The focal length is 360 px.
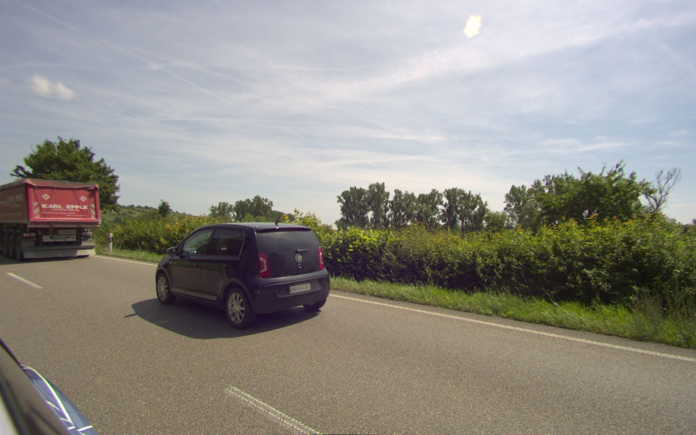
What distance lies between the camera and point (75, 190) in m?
13.6

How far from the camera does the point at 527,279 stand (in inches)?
298

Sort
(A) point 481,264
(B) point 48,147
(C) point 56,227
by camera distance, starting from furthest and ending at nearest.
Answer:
1. (B) point 48,147
2. (C) point 56,227
3. (A) point 481,264

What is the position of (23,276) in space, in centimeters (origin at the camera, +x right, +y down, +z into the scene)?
(-926, 168, 1049)

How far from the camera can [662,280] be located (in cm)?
616

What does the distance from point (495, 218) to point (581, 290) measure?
83.9 ft

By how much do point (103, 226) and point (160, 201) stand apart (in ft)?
173

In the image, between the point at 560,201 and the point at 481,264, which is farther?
the point at 560,201

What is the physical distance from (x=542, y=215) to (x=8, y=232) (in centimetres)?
3135

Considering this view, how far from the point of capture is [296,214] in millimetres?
12639

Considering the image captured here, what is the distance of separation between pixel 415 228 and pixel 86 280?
9.27 meters

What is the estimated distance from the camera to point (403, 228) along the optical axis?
11070mm

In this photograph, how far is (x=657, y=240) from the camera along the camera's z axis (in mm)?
6369

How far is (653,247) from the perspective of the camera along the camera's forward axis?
6.23m

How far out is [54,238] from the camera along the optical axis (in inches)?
532

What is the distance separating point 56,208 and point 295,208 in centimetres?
862

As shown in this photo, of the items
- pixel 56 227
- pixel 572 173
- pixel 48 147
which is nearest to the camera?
pixel 56 227

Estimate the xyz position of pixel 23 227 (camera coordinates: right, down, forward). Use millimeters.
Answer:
(-14157, 482, 16026)

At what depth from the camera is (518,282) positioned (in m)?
7.63

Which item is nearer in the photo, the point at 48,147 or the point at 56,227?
the point at 56,227

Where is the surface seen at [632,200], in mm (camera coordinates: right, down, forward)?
(19600, -1025, 24475)

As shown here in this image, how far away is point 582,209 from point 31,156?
40.8 metres

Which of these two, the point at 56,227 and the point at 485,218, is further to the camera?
the point at 485,218
